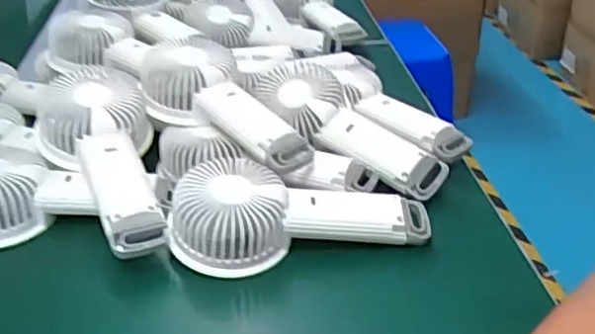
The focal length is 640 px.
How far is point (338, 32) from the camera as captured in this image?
75.0cm

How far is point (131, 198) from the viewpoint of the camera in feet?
1.43

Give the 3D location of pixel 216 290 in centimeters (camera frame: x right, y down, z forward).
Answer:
(-5.4, 8.3, 42.7)

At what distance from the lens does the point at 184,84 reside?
50.6 cm

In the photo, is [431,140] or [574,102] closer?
[431,140]

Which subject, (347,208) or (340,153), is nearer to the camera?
(347,208)

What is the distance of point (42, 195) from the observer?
460mm

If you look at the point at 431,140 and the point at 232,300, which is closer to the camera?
the point at 232,300

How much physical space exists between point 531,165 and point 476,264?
1535 mm

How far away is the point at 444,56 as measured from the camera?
1.45 meters

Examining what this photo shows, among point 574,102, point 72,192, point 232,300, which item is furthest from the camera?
point 574,102

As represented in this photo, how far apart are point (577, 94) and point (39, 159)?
2.05 m

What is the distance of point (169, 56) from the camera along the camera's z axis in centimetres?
52.7

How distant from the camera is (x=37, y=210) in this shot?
18.16 inches

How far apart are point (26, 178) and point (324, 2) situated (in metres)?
0.46

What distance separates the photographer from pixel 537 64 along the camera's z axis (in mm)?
2273

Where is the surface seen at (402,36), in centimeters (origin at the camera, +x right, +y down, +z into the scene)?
(23.5, -29.2, 141.7)

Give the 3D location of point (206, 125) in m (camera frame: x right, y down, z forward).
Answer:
(-0.074, -0.033, 0.518)

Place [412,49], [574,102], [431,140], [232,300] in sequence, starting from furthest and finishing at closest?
1. [574,102]
2. [412,49]
3. [431,140]
4. [232,300]

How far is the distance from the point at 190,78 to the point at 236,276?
16.9 centimetres

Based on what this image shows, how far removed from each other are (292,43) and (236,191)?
0.32m

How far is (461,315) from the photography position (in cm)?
40.5

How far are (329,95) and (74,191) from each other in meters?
0.22
